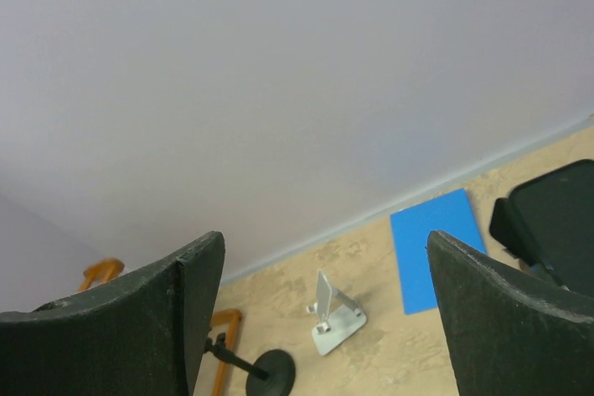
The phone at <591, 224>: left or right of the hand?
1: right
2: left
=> 1
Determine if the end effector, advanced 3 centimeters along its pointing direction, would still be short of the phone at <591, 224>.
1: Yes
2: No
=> 1
